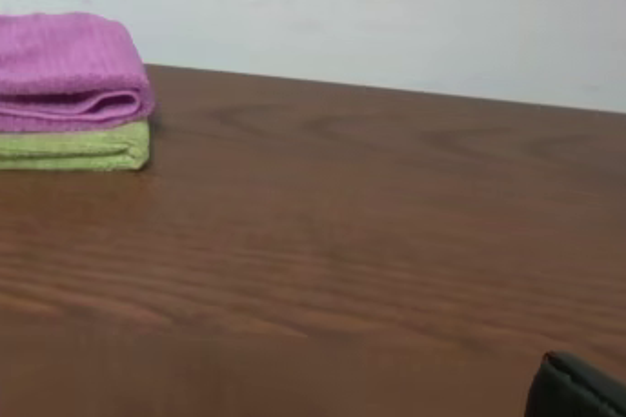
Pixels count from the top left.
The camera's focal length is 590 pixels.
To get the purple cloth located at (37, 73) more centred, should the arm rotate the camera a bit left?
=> yes
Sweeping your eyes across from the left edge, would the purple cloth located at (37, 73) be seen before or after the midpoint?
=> before
